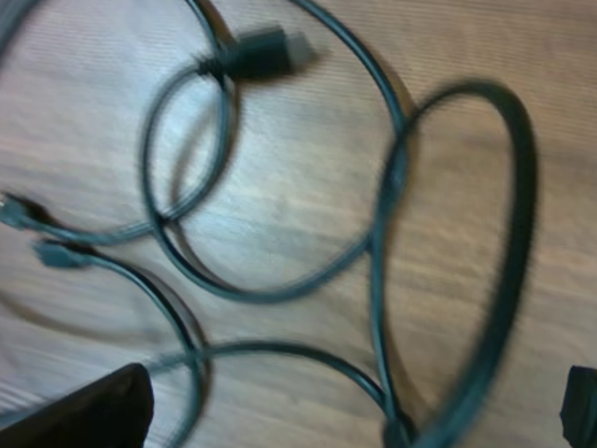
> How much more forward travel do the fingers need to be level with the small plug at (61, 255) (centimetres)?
12.2 cm
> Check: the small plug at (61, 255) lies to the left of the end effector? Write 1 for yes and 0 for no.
1
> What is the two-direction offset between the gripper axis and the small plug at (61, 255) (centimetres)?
left by 15.6 cm, down by 3.3 cm
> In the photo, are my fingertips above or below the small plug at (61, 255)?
below
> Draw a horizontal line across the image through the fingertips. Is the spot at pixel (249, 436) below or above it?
below
